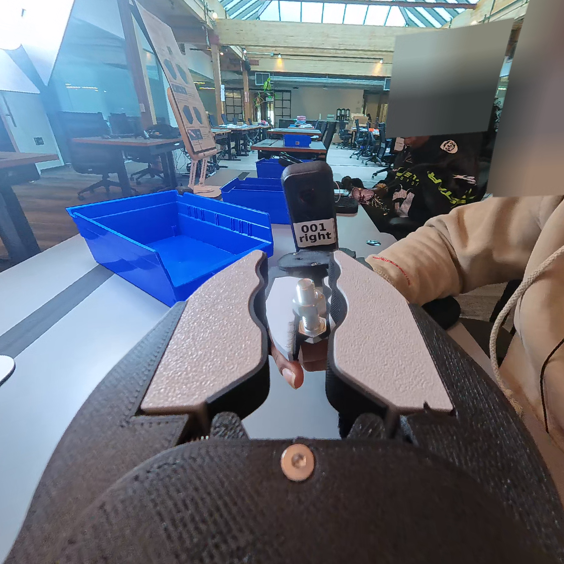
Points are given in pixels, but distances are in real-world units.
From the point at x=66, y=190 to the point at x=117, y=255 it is 467.7 cm.
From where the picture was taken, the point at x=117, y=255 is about 45.2 cm away.
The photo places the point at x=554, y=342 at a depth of 24.8 cm.
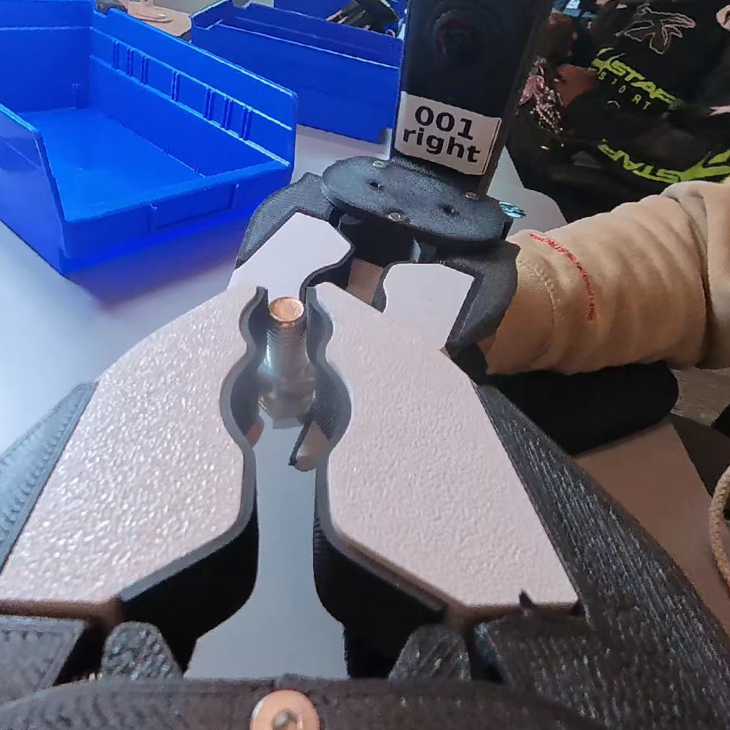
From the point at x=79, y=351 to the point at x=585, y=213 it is 100.9 cm.
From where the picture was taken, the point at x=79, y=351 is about 31.6 cm away.
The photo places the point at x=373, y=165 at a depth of 23.8 cm.
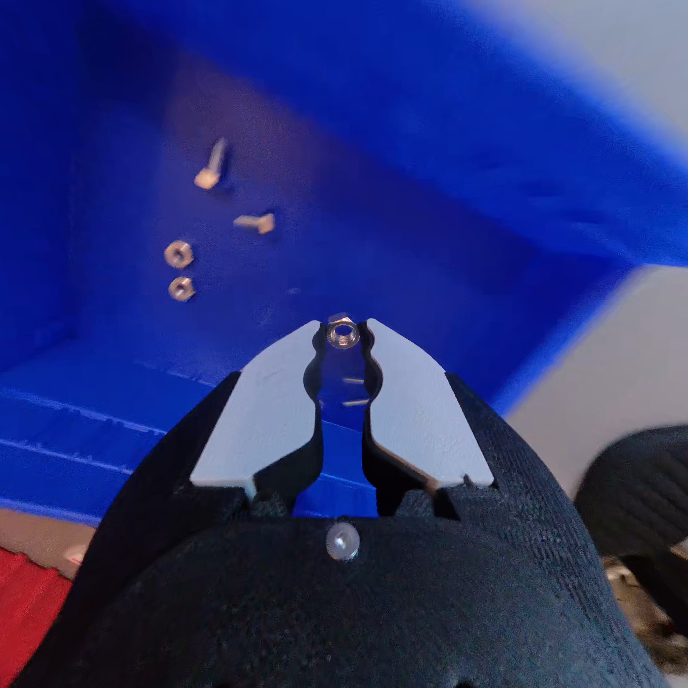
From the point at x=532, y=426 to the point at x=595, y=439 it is 6.6 cm.
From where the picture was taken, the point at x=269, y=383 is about 9.0 cm away.
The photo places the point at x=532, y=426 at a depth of 25.2 cm.
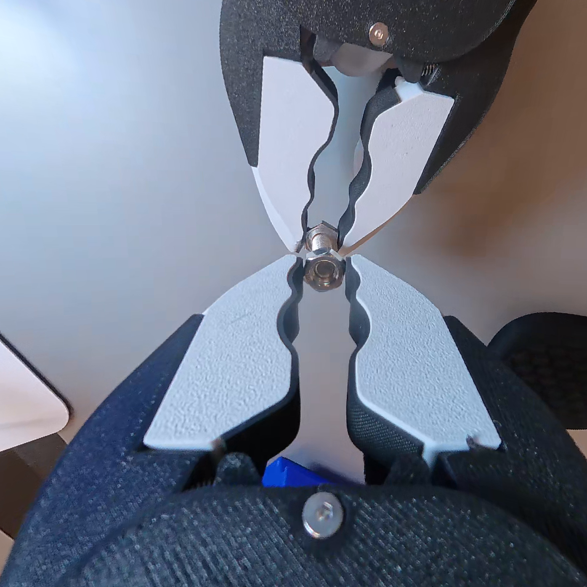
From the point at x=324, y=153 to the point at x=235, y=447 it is 20.7 cm.
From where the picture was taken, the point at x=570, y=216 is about 24.6 cm away.
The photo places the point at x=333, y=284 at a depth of 14.1 cm.
